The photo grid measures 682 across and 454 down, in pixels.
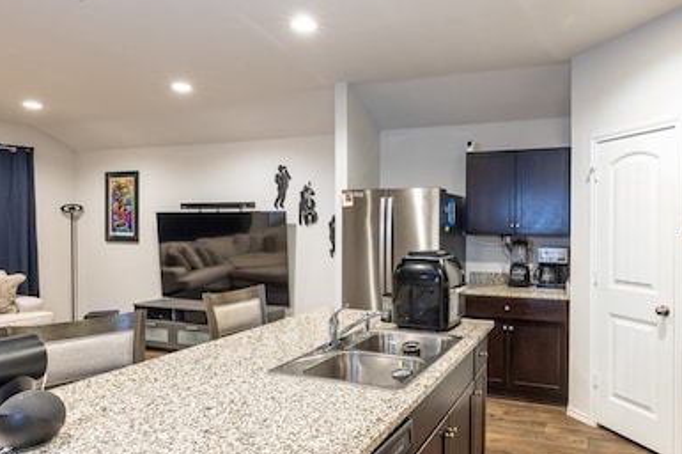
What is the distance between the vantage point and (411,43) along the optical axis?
332 centimetres

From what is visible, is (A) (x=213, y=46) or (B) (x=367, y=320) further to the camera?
(A) (x=213, y=46)

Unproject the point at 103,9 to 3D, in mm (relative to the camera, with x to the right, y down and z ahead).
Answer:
(-1361, -1286, 3121)

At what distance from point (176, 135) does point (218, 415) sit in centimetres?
543

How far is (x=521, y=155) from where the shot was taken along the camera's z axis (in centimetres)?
403

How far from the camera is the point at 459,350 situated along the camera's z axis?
6.52ft

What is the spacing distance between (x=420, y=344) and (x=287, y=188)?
381cm

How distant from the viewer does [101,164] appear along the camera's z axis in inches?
281

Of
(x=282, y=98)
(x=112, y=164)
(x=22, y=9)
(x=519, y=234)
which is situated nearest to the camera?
(x=22, y=9)

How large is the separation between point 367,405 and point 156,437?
0.55 meters

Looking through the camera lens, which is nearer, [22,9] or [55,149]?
[22,9]

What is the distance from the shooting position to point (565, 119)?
419 cm

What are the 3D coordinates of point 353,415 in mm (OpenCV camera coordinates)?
(45, 528, 1328)

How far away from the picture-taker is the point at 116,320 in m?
2.09

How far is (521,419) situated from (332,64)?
312 centimetres

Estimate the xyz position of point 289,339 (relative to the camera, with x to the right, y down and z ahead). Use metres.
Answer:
(-0.22, 0.53, 2.28)

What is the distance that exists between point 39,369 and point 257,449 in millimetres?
593

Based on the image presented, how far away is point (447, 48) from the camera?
3389 mm

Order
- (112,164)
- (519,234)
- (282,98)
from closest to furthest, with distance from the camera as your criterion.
(519,234) → (282,98) → (112,164)

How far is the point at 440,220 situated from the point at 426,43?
143cm

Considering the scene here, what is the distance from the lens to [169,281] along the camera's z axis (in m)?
6.35

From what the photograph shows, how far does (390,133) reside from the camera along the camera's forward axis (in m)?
5.06
